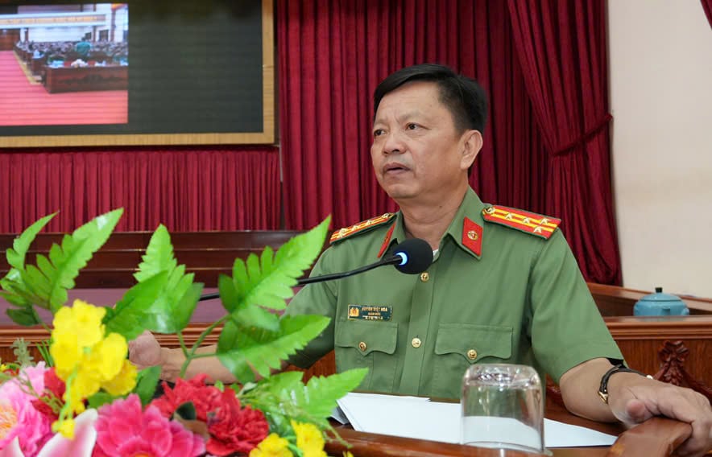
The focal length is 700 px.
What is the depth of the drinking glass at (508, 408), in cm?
66.9
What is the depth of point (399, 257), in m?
1.006
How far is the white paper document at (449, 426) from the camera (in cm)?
83.4
